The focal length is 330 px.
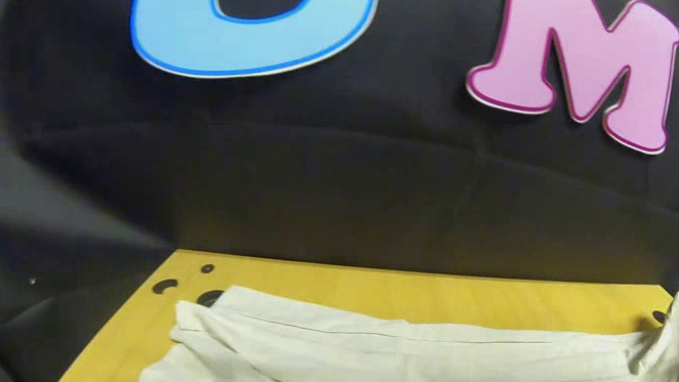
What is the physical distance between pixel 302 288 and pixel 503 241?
1.055 feet

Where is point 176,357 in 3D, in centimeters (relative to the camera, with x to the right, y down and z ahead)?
(-19.7, 21.0, 30.3)

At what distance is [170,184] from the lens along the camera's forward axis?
0.45 m

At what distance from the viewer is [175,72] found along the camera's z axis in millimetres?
342

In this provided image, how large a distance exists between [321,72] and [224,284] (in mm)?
362

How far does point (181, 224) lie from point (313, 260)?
0.23m

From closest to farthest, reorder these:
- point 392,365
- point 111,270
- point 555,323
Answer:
1. point 392,365
2. point 555,323
3. point 111,270

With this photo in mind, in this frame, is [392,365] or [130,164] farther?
[130,164]

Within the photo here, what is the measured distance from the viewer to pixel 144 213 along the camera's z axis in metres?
0.49

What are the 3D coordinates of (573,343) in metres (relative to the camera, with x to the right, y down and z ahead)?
(0.326, 0.221, 0.321)

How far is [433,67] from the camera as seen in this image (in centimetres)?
33.5

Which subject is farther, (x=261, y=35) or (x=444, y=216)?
(x=444, y=216)

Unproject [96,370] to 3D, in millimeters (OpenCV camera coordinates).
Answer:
(-300, 219, 255)

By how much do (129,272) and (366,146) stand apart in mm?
503

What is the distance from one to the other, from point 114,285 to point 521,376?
0.69m

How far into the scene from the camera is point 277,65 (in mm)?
343

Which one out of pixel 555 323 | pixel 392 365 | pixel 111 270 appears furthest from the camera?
pixel 111 270

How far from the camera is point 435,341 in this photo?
34.0cm

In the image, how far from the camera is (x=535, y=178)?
394 millimetres

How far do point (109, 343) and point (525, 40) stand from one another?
0.66 metres

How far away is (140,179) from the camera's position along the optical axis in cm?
44.6

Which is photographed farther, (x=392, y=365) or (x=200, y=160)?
(x=200, y=160)

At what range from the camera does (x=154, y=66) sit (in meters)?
0.34
